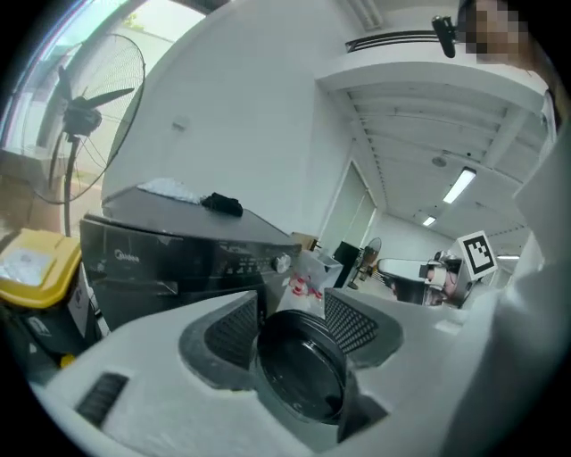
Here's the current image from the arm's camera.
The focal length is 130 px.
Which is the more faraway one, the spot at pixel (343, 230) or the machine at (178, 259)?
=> The spot at pixel (343, 230).
